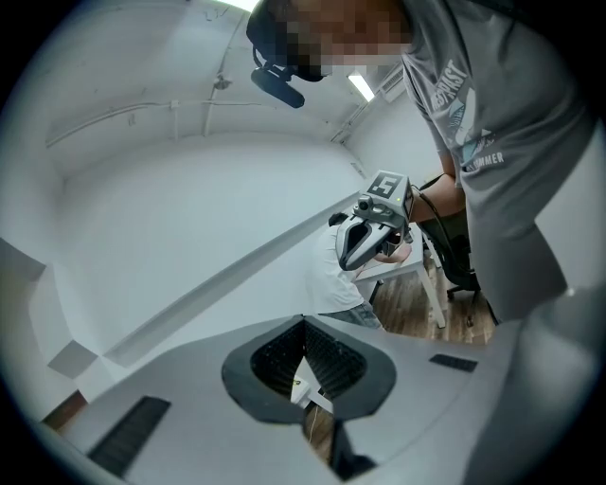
Am I right that the spot at pixel (x=207, y=217) is closer to the camera than the spot at pixel (x=316, y=189), or not?
a. Yes b. No
Answer: a
Am I right that the spot at pixel (x=318, y=227) is closer to the camera than the spot at pixel (x=211, y=212), or not?
a. No b. Yes
Answer: a
Am I right that the spot at pixel (x=382, y=128) is closer to the camera than the spot at pixel (x=223, y=134), or not?
a. No b. Yes
Answer: a
The spot at pixel (x=207, y=217) is how far from the spot at pixel (x=258, y=214)?
a. 112 centimetres b. 183 centimetres c. 42 centimetres d. 68 centimetres
Answer: c
From the camera, how far is the spot at pixel (x=258, y=214)?
a. 44 centimetres b. 72 centimetres c. 119 centimetres d. 196 centimetres
Answer: c
